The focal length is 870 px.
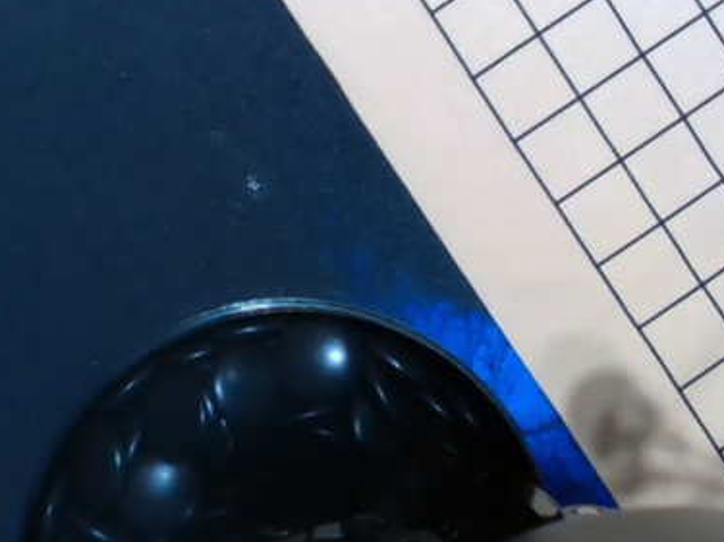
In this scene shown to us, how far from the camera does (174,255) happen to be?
0.25 m

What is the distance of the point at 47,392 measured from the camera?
0.25m

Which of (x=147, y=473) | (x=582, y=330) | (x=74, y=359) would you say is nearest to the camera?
(x=147, y=473)

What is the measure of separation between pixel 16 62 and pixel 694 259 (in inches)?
8.22

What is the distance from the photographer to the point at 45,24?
0.25m

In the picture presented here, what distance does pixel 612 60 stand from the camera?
0.27 meters

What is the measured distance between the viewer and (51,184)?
0.25 metres

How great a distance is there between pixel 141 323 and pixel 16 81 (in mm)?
78

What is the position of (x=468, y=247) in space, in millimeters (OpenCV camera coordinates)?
(32, -7, 264)

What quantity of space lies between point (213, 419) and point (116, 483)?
0.03 meters

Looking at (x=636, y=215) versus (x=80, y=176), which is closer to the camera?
(x=80, y=176)

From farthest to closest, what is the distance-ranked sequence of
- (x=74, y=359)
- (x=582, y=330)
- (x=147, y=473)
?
(x=582, y=330)
(x=74, y=359)
(x=147, y=473)

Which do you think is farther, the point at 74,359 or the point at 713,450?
the point at 713,450

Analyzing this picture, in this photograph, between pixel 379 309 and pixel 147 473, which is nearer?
pixel 147 473

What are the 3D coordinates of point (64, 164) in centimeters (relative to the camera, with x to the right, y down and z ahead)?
(-8.6, -3.1, 24.9)

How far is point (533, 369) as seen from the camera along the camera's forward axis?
0.27 m

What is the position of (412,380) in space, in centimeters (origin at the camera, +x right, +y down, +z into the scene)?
(1.2, 2.6, 20.5)

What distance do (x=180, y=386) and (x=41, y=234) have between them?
0.267 feet

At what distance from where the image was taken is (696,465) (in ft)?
0.89

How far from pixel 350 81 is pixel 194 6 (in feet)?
0.17

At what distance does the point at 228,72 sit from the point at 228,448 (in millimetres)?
115

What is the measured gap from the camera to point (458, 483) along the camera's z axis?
20.6 centimetres

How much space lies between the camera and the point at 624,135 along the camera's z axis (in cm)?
27.1
